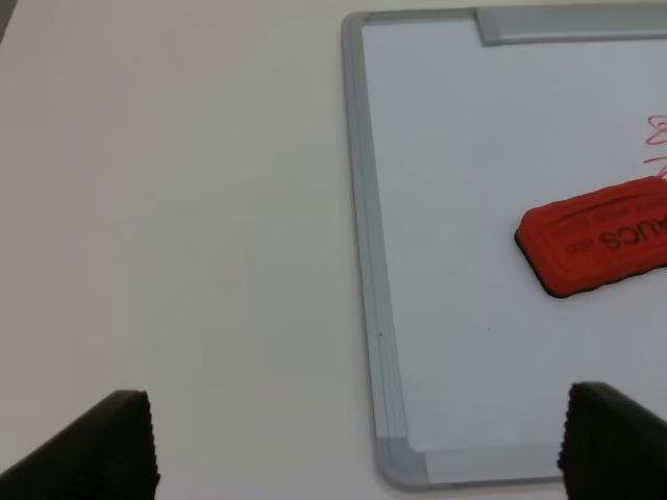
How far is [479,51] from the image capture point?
19.90 inches

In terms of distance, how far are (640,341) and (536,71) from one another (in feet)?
0.750

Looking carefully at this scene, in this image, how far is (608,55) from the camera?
499mm

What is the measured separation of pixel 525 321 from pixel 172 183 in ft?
0.804

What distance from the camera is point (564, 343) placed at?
14.23 inches

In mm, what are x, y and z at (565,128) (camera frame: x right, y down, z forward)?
(166, -84, 455)

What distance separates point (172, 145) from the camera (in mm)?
453

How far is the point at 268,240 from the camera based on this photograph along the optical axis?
40.5cm

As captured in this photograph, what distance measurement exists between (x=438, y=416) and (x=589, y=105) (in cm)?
26.7

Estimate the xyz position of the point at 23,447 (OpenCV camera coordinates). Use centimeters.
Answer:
(-16.1, 10.5, 33.3)

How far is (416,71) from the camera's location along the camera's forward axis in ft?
1.622

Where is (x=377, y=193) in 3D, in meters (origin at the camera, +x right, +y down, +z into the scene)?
(0.031, -0.036, 0.425)

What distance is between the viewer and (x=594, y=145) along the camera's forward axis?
1.461ft

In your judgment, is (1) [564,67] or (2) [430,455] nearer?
(2) [430,455]

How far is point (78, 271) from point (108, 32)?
0.235m

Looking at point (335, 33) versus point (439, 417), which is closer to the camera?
point (439, 417)

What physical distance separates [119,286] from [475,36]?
338mm

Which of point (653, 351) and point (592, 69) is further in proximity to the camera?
point (592, 69)

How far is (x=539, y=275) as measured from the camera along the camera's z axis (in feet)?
1.253

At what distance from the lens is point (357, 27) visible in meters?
0.523
